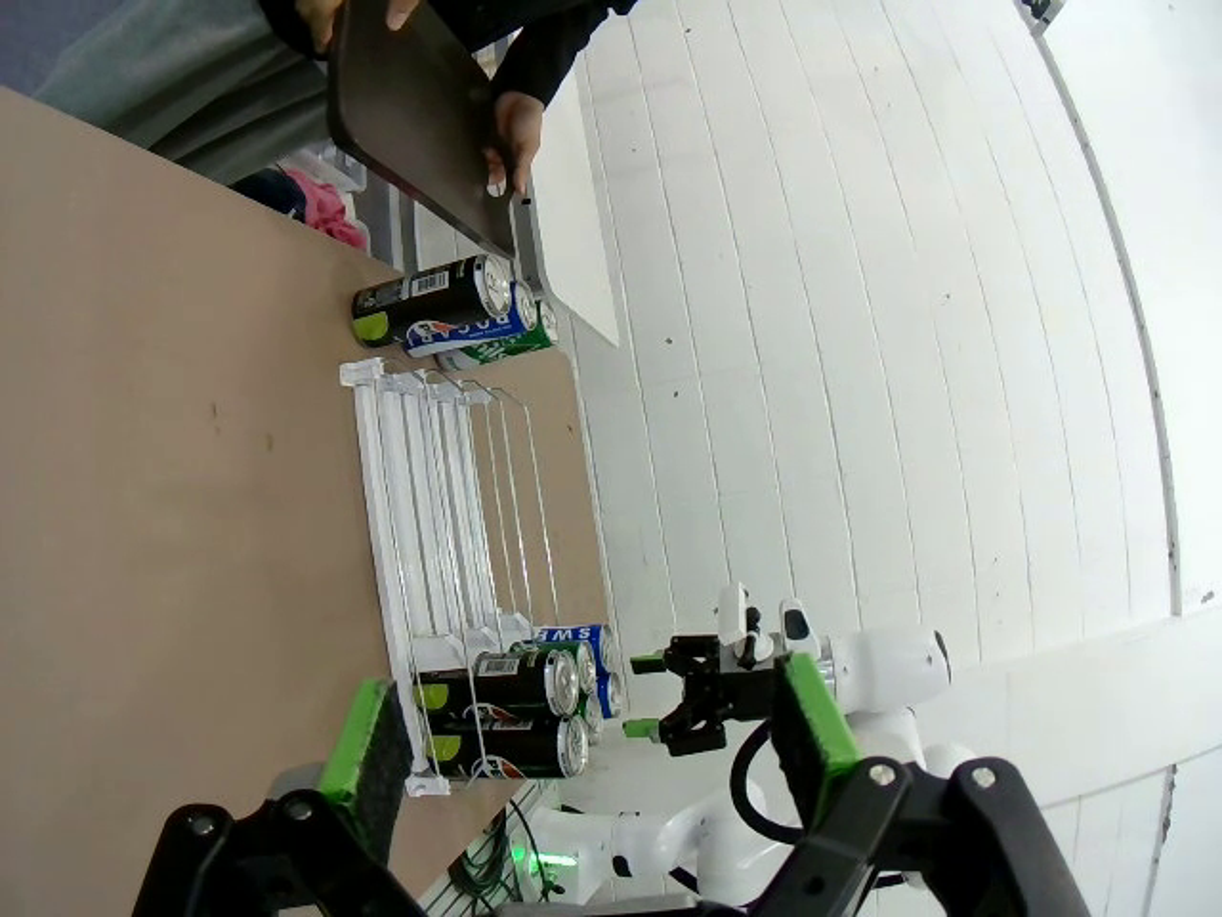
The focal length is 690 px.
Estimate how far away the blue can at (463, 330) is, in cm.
68.5
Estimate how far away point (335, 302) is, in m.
0.55
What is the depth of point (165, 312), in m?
0.36
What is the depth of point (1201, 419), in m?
1.70
